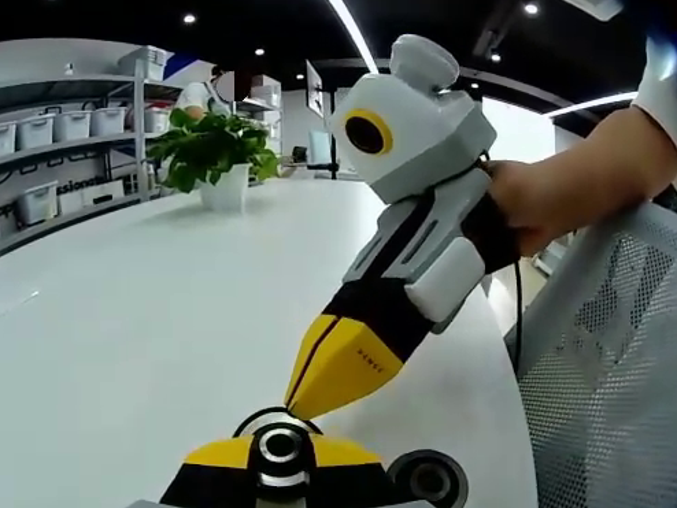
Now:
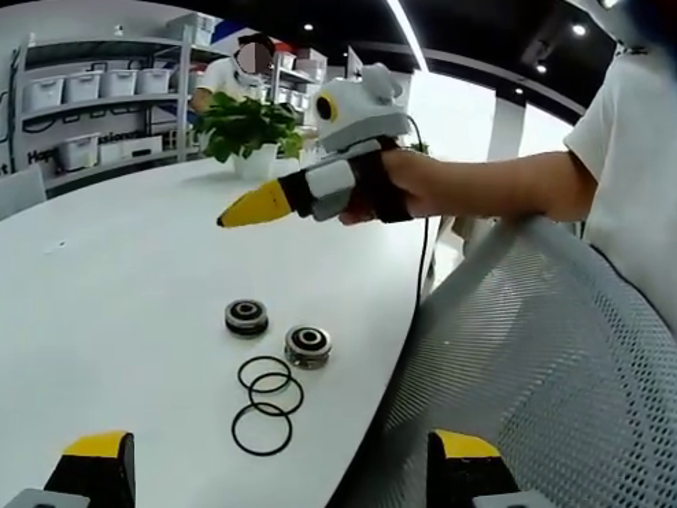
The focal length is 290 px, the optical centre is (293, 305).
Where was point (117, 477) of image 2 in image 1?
on the gripper
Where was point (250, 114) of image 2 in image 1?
[214, 130]
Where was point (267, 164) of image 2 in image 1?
[239, 191]
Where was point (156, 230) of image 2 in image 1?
[108, 285]
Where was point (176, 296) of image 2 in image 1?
[136, 406]
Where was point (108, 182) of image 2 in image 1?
[63, 232]
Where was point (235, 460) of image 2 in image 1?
out of view
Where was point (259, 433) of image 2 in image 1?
out of view
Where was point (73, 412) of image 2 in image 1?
out of view
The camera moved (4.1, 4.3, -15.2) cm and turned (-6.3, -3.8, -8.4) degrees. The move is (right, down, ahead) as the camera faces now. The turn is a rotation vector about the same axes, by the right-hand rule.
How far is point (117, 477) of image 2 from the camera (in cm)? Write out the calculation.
Same point in image 1: it moves with the camera, so can't triangulate
Depth ≈ 6.7 cm
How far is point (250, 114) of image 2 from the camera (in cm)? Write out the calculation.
Same point in image 1: (214, 130)
Lens distortion: too large to triangulate
Depth ≈ 73.3 cm
